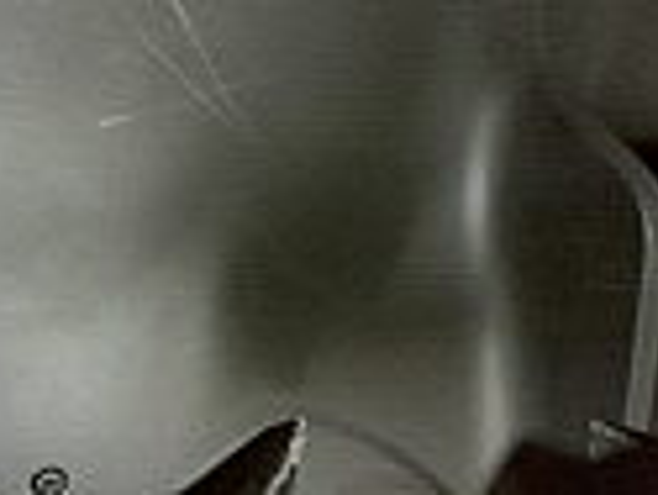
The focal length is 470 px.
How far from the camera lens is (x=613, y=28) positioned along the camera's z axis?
7.72 inches

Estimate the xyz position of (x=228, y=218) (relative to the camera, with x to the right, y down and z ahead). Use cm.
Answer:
(-2.9, -0.8, 14.1)

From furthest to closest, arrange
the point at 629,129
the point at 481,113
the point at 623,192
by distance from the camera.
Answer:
1. the point at 629,129
2. the point at 481,113
3. the point at 623,192

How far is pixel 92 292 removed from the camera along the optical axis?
13.5 centimetres

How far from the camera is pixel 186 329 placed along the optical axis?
142 mm

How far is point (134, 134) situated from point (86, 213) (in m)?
0.025

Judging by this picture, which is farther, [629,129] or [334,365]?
[629,129]

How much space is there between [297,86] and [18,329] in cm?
10.2

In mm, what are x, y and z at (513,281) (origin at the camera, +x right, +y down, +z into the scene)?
(62, 12, 155)

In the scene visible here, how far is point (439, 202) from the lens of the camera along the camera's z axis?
154mm

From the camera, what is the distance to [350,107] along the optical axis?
14.5 centimetres

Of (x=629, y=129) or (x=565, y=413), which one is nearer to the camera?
(x=565, y=413)

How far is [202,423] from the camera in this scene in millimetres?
147

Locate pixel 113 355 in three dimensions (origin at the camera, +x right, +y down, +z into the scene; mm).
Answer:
(-61, 31, 139)

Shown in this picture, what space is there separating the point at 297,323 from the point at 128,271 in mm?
51

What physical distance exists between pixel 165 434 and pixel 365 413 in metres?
0.064

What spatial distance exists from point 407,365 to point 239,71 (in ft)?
0.354

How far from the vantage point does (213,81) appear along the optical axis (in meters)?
0.136

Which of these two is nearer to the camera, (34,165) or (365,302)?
(34,165)

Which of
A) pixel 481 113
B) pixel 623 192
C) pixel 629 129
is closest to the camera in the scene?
pixel 623 192

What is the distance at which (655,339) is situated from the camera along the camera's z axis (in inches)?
5.18

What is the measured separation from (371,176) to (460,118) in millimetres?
36

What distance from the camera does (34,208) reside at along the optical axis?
12.9 cm
